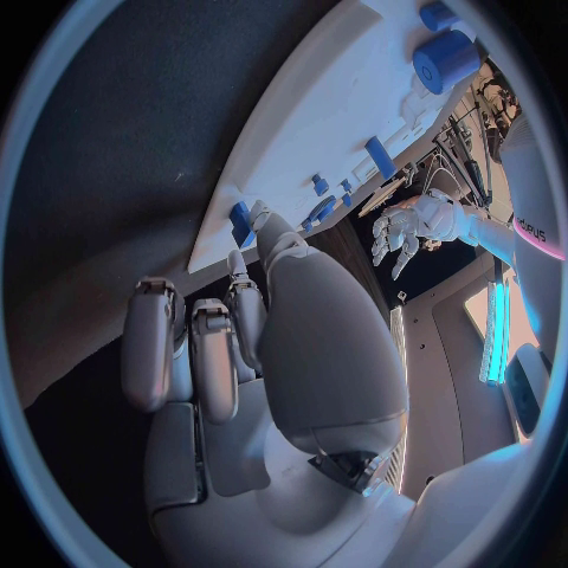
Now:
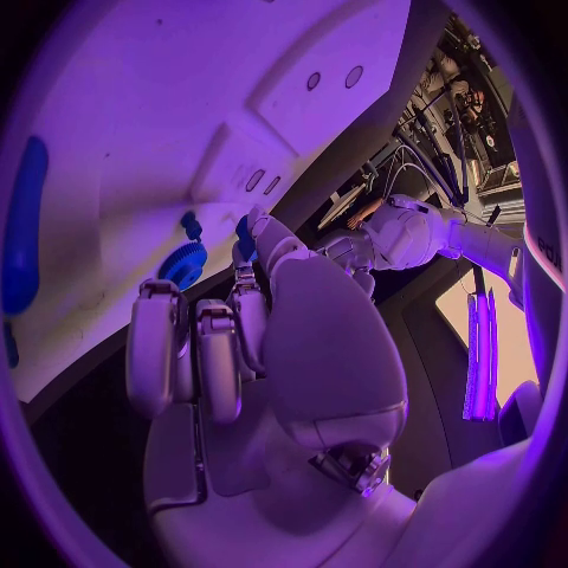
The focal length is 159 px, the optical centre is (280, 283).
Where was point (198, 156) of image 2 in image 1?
[365, 158]
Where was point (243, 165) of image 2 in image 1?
[371, 165]
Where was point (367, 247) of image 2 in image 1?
[414, 221]
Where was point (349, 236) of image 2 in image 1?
[404, 212]
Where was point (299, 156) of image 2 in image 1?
hidden
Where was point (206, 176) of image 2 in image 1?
[363, 167]
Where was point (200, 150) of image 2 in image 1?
[367, 157]
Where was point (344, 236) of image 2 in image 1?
[402, 212]
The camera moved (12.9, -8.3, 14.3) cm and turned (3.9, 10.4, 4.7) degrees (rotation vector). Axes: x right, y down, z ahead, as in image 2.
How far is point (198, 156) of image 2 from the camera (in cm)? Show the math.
In image 1: (365, 158)
Lens distortion: too large to triangulate
Depth ≈ 7.9 cm
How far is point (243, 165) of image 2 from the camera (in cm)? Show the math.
In image 1: (371, 165)
Lens distortion: too large to triangulate
Depth ≈ 10.9 cm
